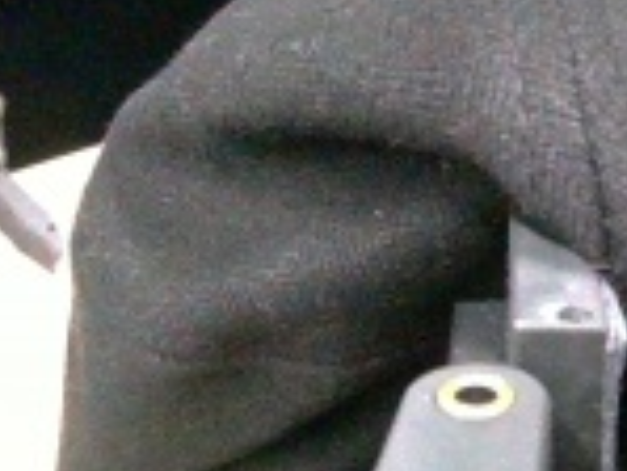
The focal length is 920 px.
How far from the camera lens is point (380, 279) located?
3.85 inches

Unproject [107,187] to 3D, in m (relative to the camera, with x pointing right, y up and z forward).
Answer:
(-0.024, 0.006, 0.116)

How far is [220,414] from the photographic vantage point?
4.13 inches

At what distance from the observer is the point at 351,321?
0.329 ft

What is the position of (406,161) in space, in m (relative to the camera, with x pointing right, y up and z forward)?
(0.010, 0.008, 0.098)

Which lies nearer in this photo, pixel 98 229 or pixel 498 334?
pixel 498 334

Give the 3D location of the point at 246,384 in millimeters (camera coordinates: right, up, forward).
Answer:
(-7, -16, 104)

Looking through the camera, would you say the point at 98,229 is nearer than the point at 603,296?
No

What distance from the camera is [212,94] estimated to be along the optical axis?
3.99 inches

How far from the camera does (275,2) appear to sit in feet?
0.36

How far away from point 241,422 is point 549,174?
0.04 metres

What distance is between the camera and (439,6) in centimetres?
9.9

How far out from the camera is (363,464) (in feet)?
0.34

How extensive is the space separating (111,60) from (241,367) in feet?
3.62

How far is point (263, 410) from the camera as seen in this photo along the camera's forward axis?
4.12 inches

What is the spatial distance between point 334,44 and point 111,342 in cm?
4.0

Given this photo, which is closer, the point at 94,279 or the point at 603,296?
the point at 603,296

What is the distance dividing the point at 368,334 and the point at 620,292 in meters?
0.03

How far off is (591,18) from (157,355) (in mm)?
58

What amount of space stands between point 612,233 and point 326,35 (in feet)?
0.12

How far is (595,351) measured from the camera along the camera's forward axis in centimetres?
7.5
